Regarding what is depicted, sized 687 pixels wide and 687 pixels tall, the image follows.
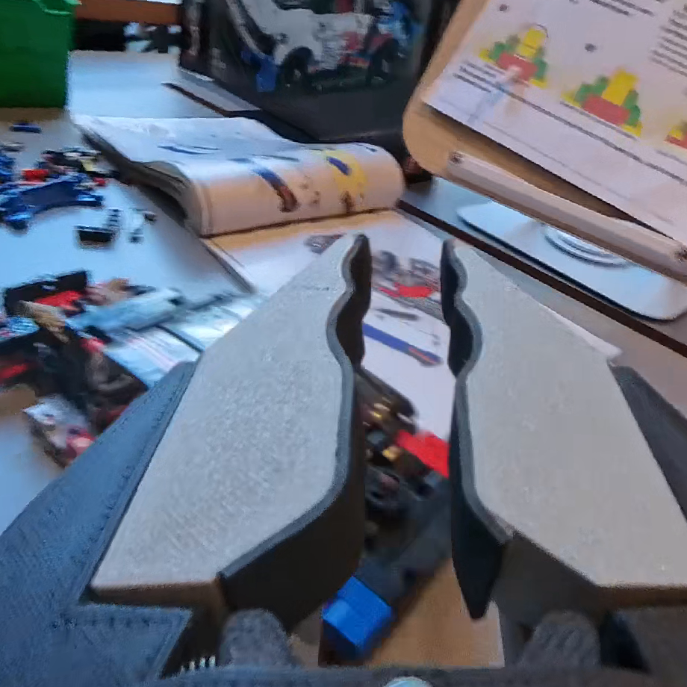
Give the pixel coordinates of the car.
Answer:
(63, 351)

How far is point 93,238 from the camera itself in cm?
42.4

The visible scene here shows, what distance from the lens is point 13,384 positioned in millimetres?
305

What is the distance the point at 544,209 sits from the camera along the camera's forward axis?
1.460 ft

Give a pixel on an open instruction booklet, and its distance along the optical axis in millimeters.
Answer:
(249,169), 460 millimeters

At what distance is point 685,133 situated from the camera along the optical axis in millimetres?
406

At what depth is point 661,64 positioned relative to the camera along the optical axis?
418 mm

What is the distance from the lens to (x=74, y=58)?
0.803 metres

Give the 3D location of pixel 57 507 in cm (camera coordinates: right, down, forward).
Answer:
(-3.3, 1.9, 7.7)

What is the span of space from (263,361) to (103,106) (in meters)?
0.676

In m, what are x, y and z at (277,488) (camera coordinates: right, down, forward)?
(-0.007, 0.017, 0.077)

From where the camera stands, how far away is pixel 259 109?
0.767 m

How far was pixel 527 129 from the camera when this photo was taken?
0.461 metres
